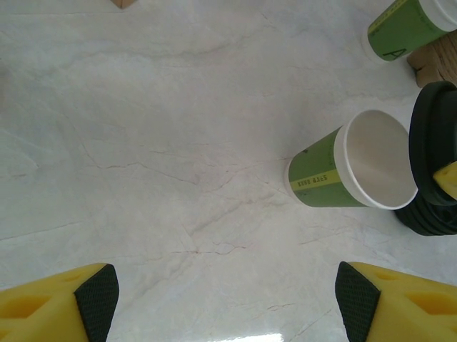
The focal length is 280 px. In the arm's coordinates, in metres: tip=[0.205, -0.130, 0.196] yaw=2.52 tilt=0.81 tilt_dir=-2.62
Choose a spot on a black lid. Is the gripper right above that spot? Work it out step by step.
Black lid: pixel (433, 120)
Going straight down, the gripper lands at: (146, 258)
Gap right in the image ~ 0.149 m
Gap up in the image ~ 0.087 m
Image right, in the arm's axes = (cos(yaw), sin(yaw)) = (cos(2.52), sin(2.52)) = (-0.813, 0.582)
Image up, in the arm's axes = (-sin(yaw), cos(yaw)) = (-0.582, -0.813)
Move = gap right * image right + gap up * image up = 0.149 * (-0.813, 0.582) + 0.087 * (-0.582, -0.813) = (-0.172, 0.016) m
Goal = tip + move = (0.205, -0.130) + (-0.172, 0.016) = (0.033, -0.114) m
Length of the move = sqrt((-0.172)**2 + 0.016**2) = 0.173 m
Lined up (within 0.02 m)? 0.173 >= 0.02, so no
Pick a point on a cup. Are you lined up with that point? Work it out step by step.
Cup: pixel (327, 170)
Going straight down, the gripper lands at: (146, 258)
Gap right in the image ~ 0.137 m
Gap up in the image ~ 0.075 m
Image right, in the arm's axes = (cos(yaw), sin(yaw)) = (cos(2.52), sin(2.52)) = (-0.813, 0.582)
Image up, in the arm's axes = (-sin(yaw), cos(yaw)) = (-0.582, -0.813)
Move = gap right * image right + gap up * image up = 0.137 * (-0.813, 0.582) + 0.075 * (-0.582, -0.813) = (-0.155, 0.019) m
Goal = tip + move = (0.205, -0.130) + (-0.155, 0.019) = (0.050, -0.111) m
Length of the move = sqrt((-0.155)**2 + 0.019**2) = 0.156 m
Lined up (within 0.02 m)? 0.156 >= 0.02, so no
